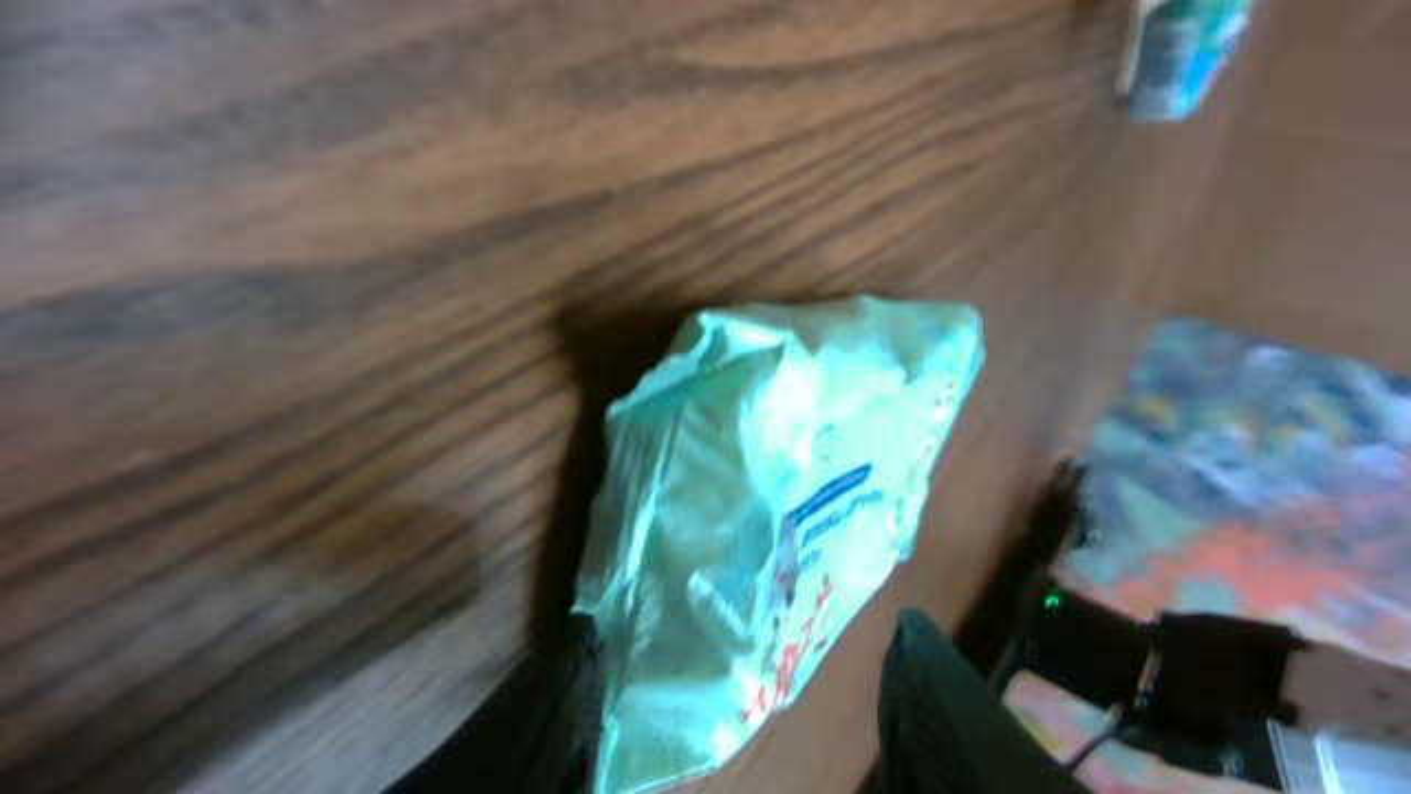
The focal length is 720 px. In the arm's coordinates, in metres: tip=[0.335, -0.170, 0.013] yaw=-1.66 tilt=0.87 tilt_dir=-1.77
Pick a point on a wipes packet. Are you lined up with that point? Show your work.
Wipes packet: at (777, 433)
Going straight down, the gripper lands at: (650, 616)
Gap right in the picture ≈ 0.022 m
Gap up in the picture ≈ 0.022 m
Picture right, in the arm's axes = (cos(yaw), sin(yaw)) = (cos(-1.66), sin(-1.66)) = (-0.089, -0.996)
Picture up, in the arm's axes = (-sin(yaw), cos(yaw)) = (0.996, -0.089)
Move = gap right × picture right + gap up × picture up = 0.022 × (-0.089, -0.996) + 0.022 × (0.996, -0.089) = (0.020, -0.024) m
New position = tip + move = (0.335, -0.170) + (0.020, -0.024) = (0.355, -0.194) m
Distance to move = √(0.020² + (-0.024)²) = 0.031 m
Lined up (within 0.02 m)? 0.031 ≥ 0.02, so no
